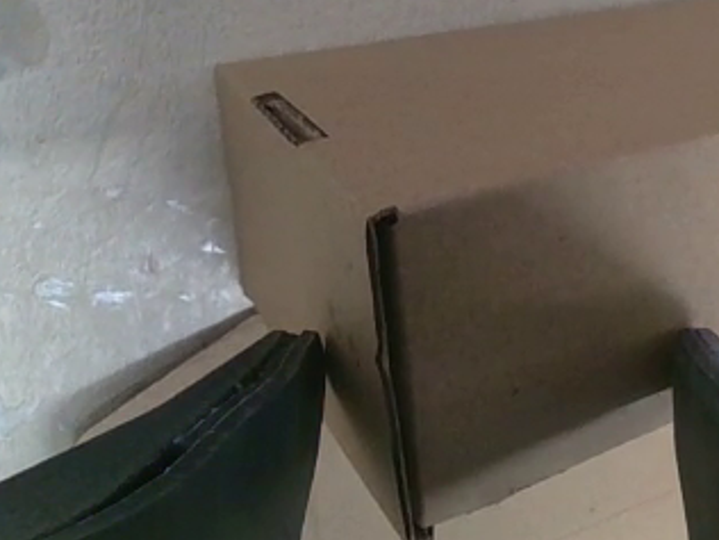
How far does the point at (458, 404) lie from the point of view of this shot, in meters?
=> Approximately 0.134 meters.
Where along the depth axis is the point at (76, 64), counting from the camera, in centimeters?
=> 18.7 centimeters, roughly.
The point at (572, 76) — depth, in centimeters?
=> Roughly 16.9 centimeters.
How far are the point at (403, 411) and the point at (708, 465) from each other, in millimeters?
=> About 40 millimeters apart.
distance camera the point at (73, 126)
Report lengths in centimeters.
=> 19.1 centimeters or so.
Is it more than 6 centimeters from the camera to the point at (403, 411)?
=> Yes.
